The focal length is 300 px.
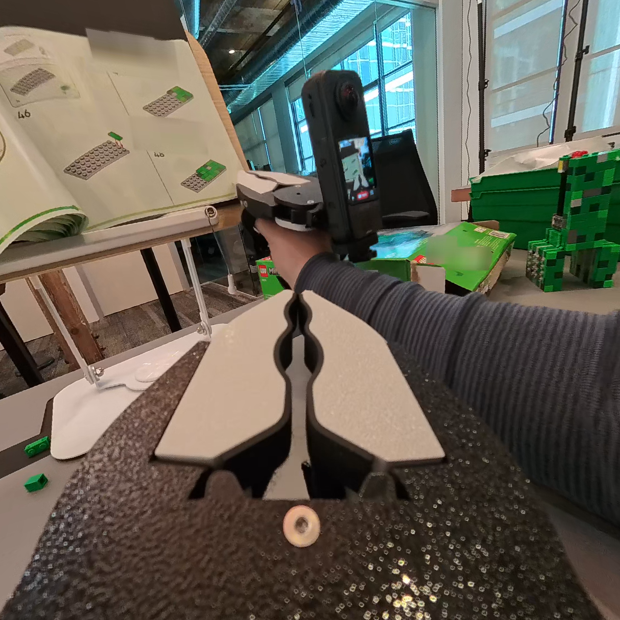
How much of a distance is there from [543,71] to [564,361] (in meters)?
4.556

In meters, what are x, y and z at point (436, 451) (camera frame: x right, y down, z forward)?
(0.027, 0.030, 0.066)

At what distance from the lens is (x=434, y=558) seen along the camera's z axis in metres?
0.047

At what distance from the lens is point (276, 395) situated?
0.077m

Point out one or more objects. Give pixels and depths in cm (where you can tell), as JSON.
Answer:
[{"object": "green box", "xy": [445, 250]}, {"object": "open instruction booklet", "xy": [92, 129], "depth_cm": 27.7}]

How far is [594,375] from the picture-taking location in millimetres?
134

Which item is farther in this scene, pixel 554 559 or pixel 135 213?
pixel 135 213

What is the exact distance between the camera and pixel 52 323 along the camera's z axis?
1.922 metres

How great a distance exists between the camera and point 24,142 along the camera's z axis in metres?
0.221

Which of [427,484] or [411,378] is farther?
[411,378]

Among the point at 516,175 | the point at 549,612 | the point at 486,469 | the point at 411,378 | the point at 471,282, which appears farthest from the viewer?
the point at 516,175

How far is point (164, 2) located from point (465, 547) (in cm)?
50.6

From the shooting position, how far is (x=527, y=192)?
50.8cm

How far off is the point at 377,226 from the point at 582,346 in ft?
0.489

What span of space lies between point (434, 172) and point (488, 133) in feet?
2.253

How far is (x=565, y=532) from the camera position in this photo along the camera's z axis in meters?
0.145

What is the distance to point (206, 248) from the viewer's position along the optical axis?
3930 mm

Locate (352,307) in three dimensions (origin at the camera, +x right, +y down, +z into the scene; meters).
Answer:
(0.029, -0.002, 0.213)
